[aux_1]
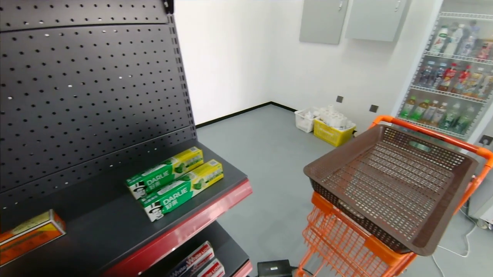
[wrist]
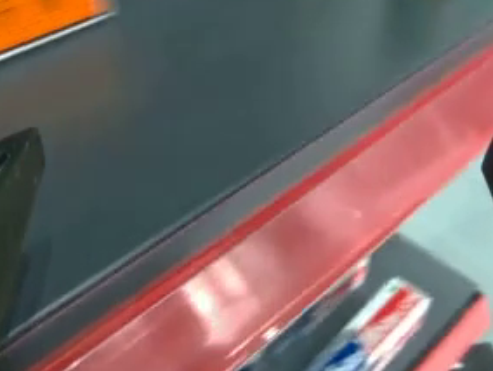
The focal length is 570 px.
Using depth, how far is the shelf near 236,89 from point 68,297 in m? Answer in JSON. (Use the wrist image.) {"estimate_m": 0.113}
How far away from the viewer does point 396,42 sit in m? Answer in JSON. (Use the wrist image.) {"estimate_m": 0.261}
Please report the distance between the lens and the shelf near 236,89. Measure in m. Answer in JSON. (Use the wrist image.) {"estimate_m": 0.235}
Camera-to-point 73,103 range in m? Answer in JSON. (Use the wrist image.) {"estimate_m": 0.231}
